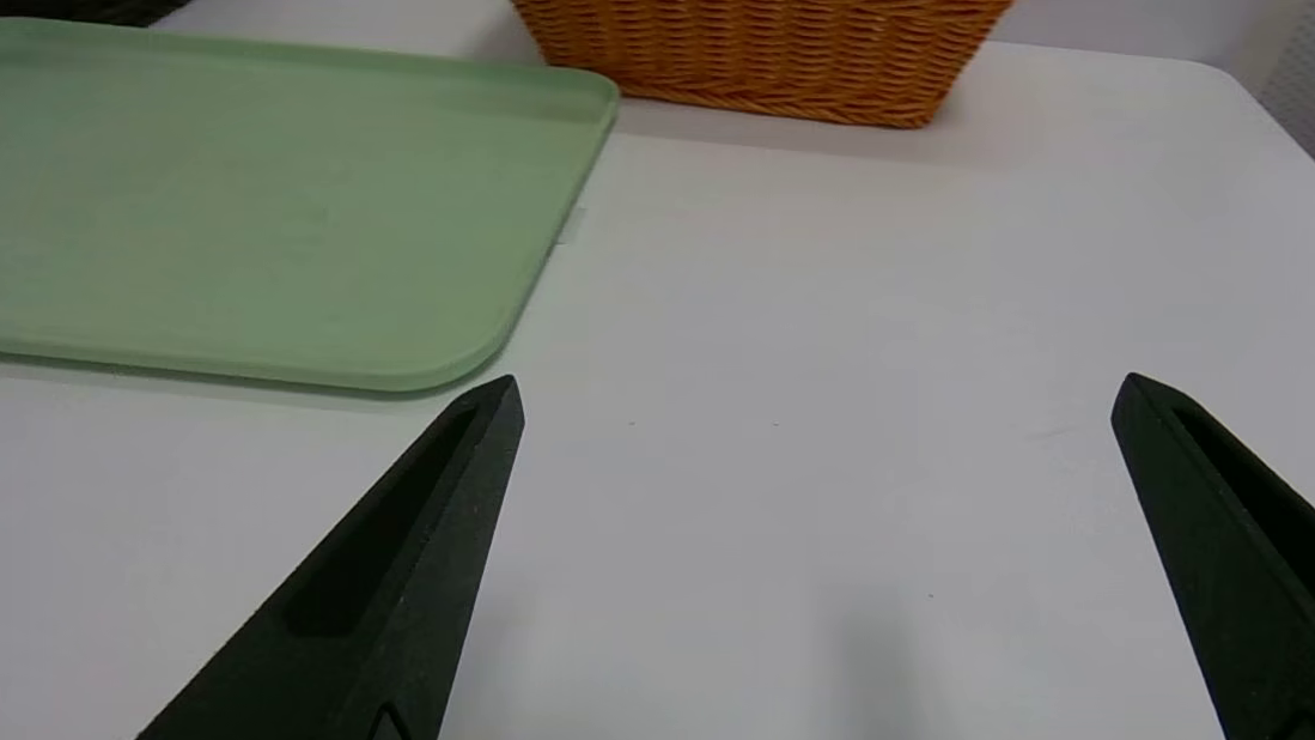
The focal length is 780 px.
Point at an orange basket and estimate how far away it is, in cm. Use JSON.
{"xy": [823, 59], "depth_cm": 41.0}
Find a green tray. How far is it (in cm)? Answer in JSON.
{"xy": [271, 211], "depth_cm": 33.5}
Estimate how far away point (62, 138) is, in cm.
36.6
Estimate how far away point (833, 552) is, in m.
0.22
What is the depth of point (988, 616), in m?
0.21
